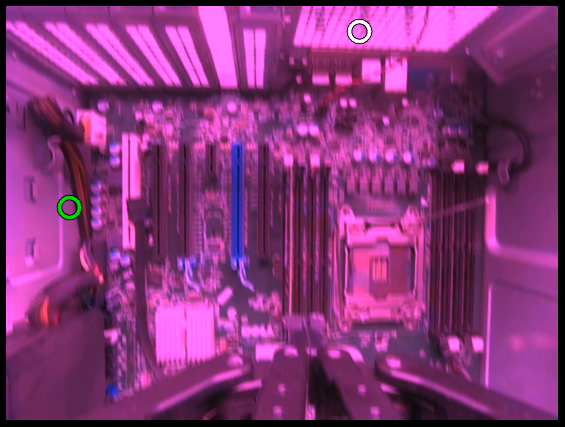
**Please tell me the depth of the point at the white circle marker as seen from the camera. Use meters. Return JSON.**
{"value_m": 0.218}

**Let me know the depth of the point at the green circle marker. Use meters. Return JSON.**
{"value_m": 0.250}

